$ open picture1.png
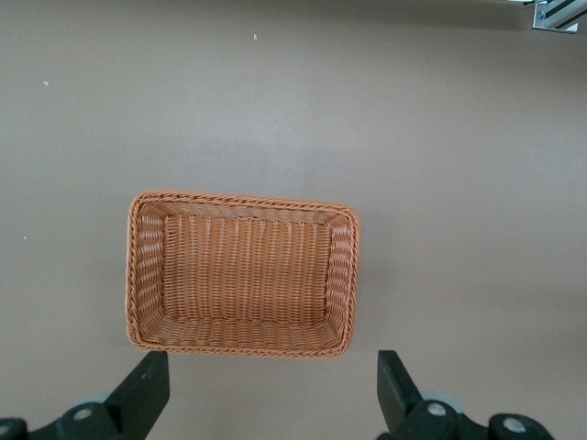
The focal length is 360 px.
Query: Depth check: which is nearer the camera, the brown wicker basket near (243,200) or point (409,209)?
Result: The brown wicker basket near (243,200).
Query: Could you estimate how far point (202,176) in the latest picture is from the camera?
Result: 57.9 cm.
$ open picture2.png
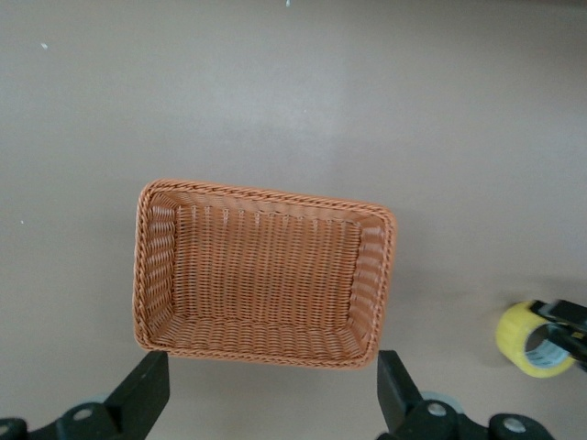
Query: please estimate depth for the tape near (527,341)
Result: 58.9 cm.
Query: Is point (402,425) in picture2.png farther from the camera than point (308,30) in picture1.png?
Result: No.
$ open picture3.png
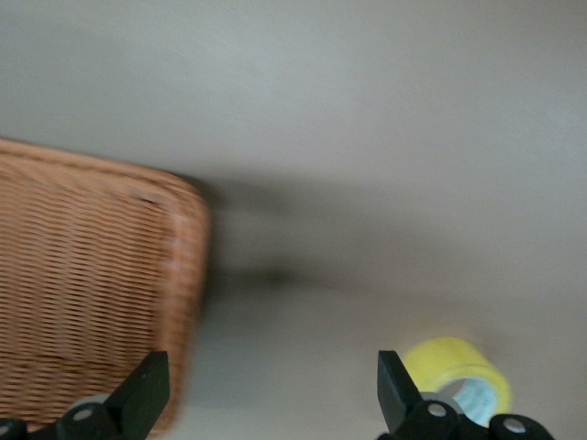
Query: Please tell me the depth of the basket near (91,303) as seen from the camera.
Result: 34.0 cm.
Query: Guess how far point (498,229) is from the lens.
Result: 36.8 cm.
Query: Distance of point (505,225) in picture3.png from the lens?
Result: 36.7 cm.
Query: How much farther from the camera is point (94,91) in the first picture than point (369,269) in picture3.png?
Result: 18.9 cm.
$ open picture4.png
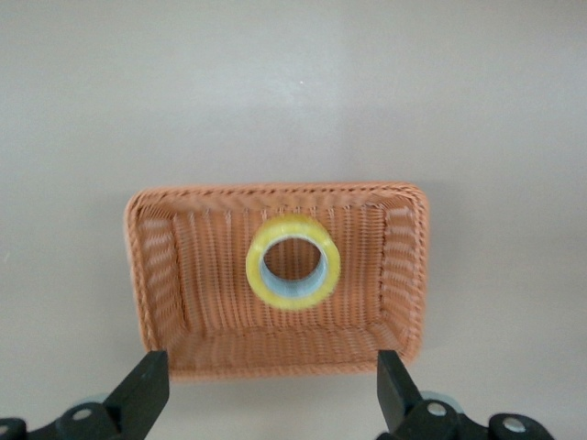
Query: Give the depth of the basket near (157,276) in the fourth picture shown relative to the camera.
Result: 43.7 cm.
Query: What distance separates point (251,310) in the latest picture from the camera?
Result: 49.1 cm.
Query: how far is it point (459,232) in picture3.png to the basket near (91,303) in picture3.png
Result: 37.3 cm.
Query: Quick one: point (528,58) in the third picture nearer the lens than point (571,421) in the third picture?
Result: Yes.
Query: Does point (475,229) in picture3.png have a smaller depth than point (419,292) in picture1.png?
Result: Yes.
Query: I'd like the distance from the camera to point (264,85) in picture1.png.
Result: 57.2 cm.
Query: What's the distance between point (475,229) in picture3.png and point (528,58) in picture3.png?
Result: 16.5 cm.
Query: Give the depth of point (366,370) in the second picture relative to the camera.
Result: 58.8 cm.
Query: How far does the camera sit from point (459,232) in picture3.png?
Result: 36.4 cm.
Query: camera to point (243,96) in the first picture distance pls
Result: 57.1 cm.
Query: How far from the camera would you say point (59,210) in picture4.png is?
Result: 44.7 cm.
